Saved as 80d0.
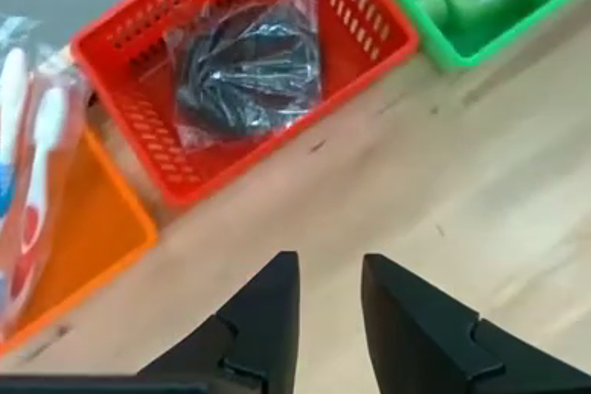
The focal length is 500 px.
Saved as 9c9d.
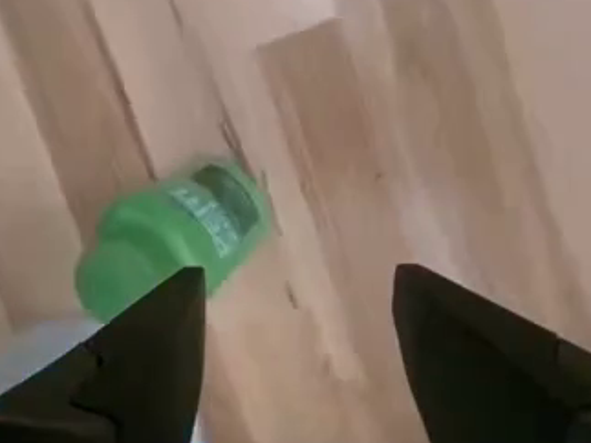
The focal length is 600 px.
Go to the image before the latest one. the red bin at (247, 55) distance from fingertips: 8.3 inches
